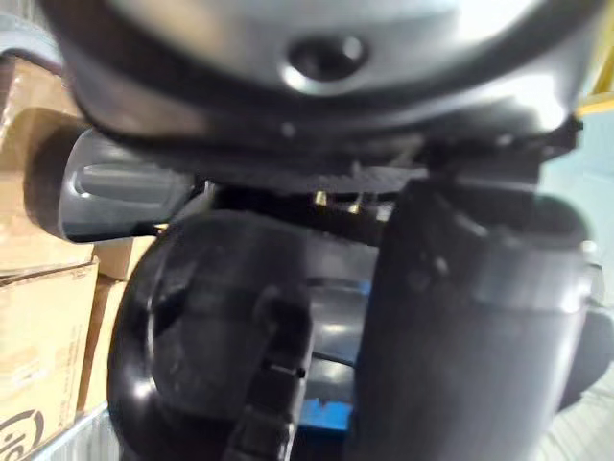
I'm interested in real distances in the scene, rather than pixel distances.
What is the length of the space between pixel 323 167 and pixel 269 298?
0.06 metres

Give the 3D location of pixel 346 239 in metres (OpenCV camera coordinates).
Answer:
(0.010, -0.003, 0.105)

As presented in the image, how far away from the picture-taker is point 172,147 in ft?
0.20

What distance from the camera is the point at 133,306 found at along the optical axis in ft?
0.43

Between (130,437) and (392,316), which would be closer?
(392,316)

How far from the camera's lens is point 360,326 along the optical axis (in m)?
0.10

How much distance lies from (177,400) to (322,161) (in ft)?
0.45

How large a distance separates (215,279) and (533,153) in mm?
101

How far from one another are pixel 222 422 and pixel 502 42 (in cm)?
16.5

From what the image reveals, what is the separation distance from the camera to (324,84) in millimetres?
47

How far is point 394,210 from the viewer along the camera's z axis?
0.06 m

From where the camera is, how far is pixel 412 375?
2.07 inches

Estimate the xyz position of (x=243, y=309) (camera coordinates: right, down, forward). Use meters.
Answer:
(-0.031, 0.026, 0.117)

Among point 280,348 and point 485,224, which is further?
point 280,348

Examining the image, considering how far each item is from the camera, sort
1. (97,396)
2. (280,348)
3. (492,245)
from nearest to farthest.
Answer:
(492,245), (280,348), (97,396)

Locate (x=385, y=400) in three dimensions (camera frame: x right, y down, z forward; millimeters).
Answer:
(13, 30, 56)

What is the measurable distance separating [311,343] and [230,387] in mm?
59

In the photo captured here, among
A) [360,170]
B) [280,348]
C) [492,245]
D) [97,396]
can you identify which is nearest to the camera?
[492,245]

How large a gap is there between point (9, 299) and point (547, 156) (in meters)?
0.48

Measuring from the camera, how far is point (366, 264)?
10.4cm

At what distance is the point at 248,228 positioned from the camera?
9.6cm

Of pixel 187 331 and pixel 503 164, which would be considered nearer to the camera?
pixel 503 164

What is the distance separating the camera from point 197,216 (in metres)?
0.11
